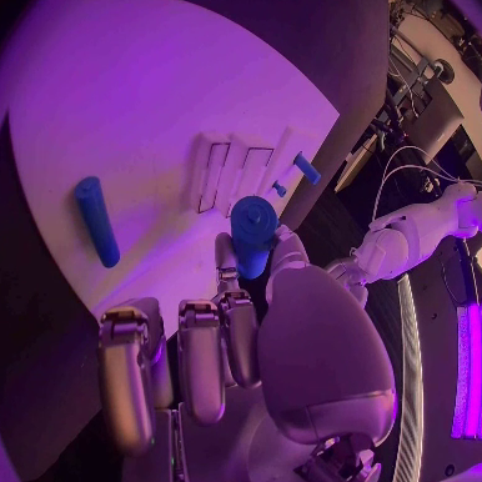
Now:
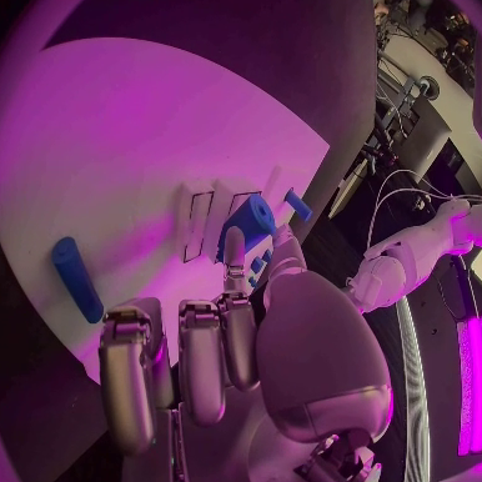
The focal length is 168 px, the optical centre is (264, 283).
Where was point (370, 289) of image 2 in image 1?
[373, 258]
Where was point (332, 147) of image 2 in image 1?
[342, 116]
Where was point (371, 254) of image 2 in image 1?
[376, 225]
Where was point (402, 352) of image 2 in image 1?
[401, 333]
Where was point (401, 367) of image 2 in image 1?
[399, 348]
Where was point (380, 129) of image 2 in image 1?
[391, 105]
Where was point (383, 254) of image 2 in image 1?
[388, 226]
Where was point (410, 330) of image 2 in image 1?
[410, 309]
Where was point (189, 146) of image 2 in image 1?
[209, 99]
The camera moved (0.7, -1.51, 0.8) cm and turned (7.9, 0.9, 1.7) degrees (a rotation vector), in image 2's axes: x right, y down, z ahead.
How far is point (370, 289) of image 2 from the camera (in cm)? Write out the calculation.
Match in image 1: (373, 258)
Lens distortion: too large to triangulate
Depth ≈ 29.1 cm
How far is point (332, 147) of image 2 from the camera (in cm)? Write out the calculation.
Match in image 1: (342, 116)
Lens distortion: too large to triangulate
Depth ≈ 28.4 cm
